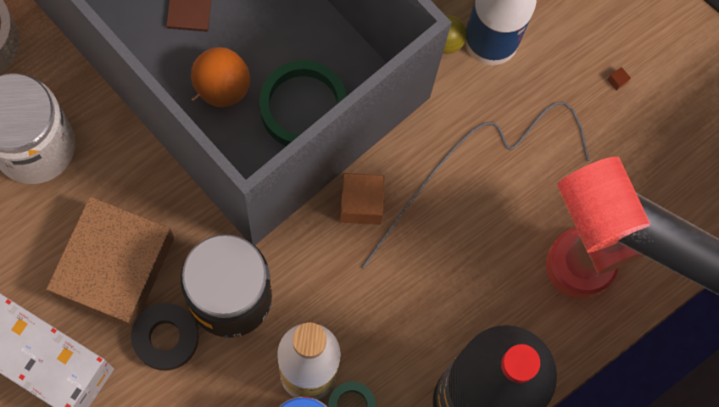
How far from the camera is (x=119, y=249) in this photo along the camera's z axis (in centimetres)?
136.1

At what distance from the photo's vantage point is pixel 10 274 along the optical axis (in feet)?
4.581

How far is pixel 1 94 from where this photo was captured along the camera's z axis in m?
1.320

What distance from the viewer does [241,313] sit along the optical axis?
128.1 centimetres

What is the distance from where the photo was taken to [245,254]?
1287 millimetres

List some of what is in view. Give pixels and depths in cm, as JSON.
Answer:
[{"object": "bottle", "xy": [499, 371], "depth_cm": 110.4}]

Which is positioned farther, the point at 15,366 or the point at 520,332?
the point at 15,366

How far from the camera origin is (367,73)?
1.468m

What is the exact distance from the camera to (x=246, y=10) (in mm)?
1481

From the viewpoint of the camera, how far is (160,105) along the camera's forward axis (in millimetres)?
1244

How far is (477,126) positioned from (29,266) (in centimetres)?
51.1

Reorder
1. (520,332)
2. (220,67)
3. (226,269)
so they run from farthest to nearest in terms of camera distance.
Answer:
1. (220,67)
2. (226,269)
3. (520,332)

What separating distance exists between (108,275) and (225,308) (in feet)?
0.507

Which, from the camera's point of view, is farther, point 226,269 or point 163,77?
point 163,77

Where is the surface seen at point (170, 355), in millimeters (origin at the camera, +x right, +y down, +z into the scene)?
(-196, 158, 1363)

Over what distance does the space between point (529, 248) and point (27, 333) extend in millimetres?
537

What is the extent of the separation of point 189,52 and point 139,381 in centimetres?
36.8

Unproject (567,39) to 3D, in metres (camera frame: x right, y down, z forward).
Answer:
(0.237, -0.187, 1.492)
